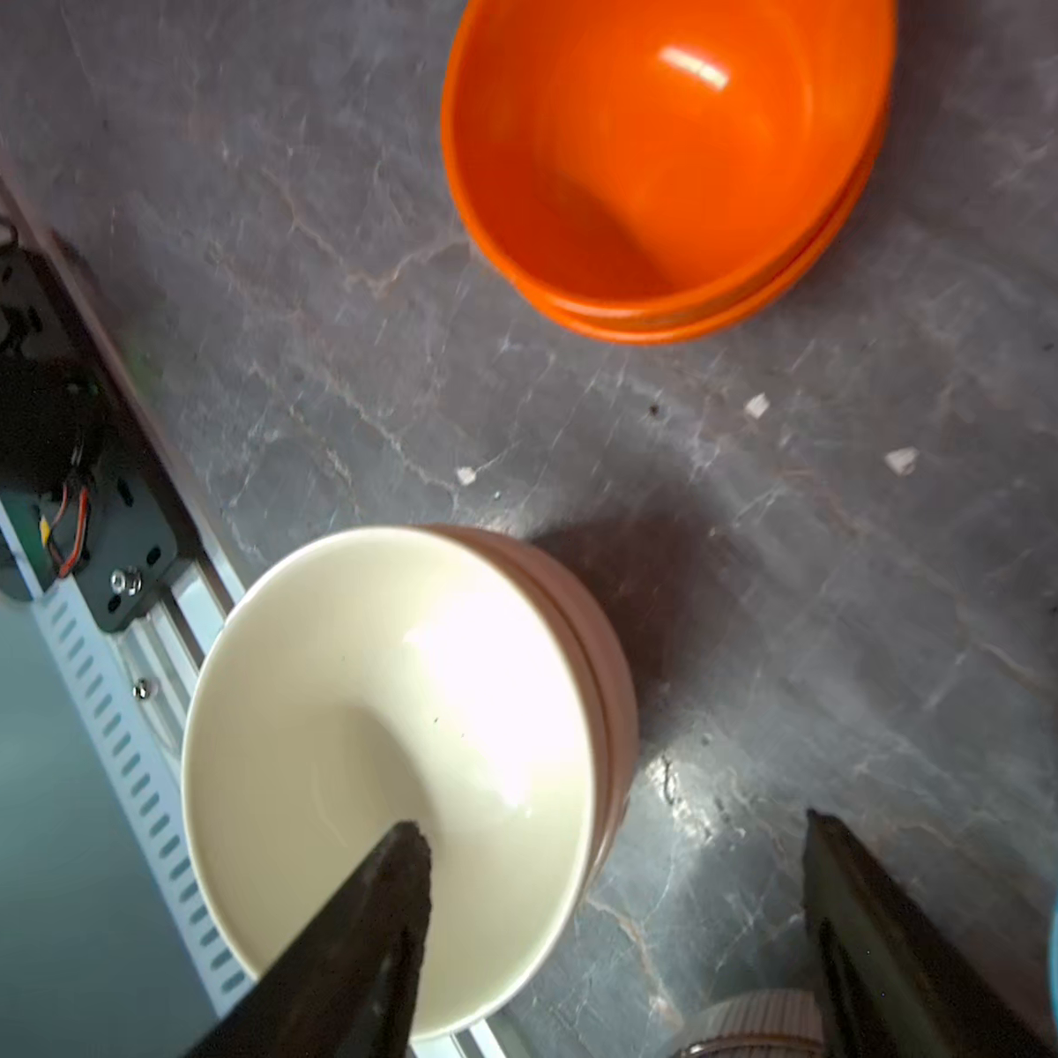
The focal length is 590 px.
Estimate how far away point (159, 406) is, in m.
0.296
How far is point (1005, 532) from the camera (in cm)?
18.0
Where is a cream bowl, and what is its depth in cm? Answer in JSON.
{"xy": [390, 696], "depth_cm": 19.3}
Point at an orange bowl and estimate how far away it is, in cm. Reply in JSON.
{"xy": [654, 134], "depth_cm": 18.9}
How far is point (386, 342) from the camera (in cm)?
25.2
